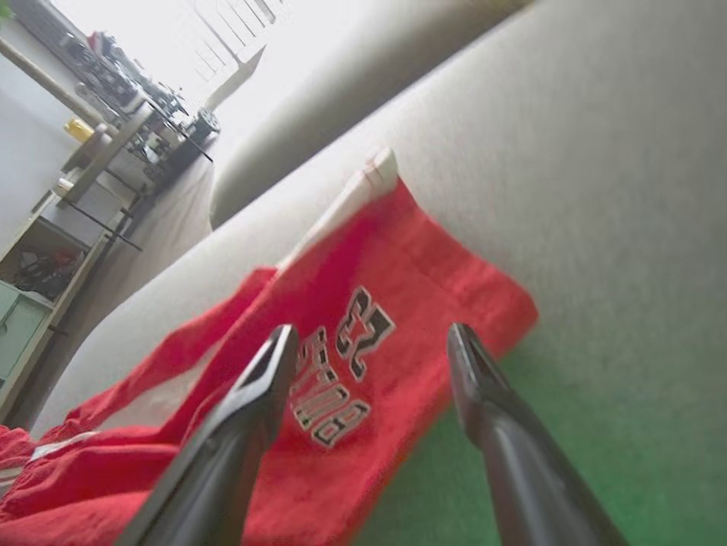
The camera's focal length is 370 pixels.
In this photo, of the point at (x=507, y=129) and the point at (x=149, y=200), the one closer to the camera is the point at (x=507, y=129).
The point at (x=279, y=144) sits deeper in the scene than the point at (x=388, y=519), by 17.7 in.
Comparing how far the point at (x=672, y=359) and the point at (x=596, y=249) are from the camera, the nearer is the point at (x=672, y=359).
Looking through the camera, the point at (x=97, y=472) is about 7.0 in away.
